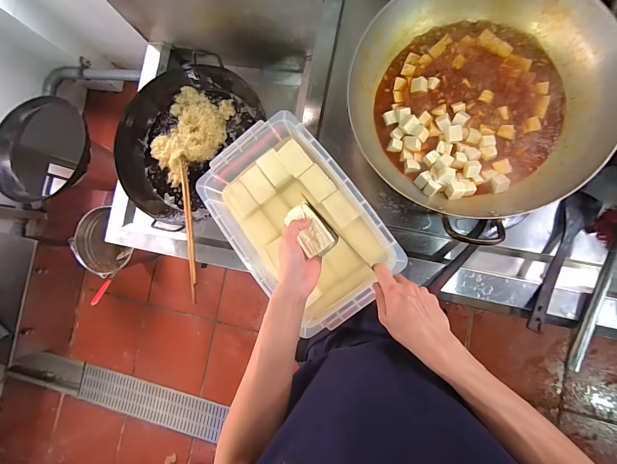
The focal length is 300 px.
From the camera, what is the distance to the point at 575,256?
0.713 m

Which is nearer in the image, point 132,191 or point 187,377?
point 132,191

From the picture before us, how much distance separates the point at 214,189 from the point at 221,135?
1.304ft

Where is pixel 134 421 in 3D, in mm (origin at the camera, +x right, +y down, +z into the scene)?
(-1002, 1091, 1746)

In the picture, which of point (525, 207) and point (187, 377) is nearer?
point (525, 207)

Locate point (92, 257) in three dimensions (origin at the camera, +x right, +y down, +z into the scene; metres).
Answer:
(-1.055, 0.125, 1.476)

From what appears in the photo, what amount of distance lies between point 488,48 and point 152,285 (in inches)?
71.19

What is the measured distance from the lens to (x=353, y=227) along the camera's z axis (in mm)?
634

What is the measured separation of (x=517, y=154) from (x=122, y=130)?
1070mm

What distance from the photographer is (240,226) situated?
67.9 cm

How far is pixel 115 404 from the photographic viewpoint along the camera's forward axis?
1740 millimetres

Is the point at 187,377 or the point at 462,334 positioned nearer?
the point at 462,334

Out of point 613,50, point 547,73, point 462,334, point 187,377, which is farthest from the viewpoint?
point 187,377

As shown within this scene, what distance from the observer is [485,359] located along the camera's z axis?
1434 mm

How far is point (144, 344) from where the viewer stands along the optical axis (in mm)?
1756

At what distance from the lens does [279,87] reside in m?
1.110

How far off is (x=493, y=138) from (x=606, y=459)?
170.8cm

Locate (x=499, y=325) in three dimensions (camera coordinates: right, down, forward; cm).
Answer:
(87.7, 42.9, 138.9)

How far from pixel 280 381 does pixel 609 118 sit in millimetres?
719

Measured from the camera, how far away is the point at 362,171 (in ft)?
2.475

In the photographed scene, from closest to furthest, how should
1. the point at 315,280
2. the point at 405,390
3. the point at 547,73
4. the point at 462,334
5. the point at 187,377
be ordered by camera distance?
the point at 405,390, the point at 315,280, the point at 547,73, the point at 462,334, the point at 187,377

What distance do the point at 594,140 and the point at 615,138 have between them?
28 millimetres

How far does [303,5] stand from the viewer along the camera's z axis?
2.829 feet
